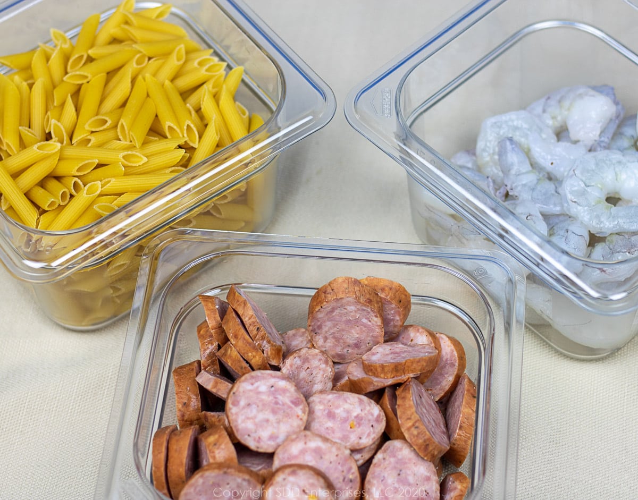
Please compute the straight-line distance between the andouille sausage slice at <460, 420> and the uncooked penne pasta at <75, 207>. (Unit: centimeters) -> It's about 22.8cm.
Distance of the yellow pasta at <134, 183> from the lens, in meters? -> Around 0.610m.
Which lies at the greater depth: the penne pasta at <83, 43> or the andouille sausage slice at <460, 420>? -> The penne pasta lies farther out.
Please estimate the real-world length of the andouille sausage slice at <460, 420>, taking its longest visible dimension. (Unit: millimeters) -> I'd put the andouille sausage slice at <460, 420> at 45mm.
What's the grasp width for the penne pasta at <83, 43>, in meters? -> I'd say 0.010m.
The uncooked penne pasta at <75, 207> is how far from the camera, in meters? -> I'd say 0.602m.
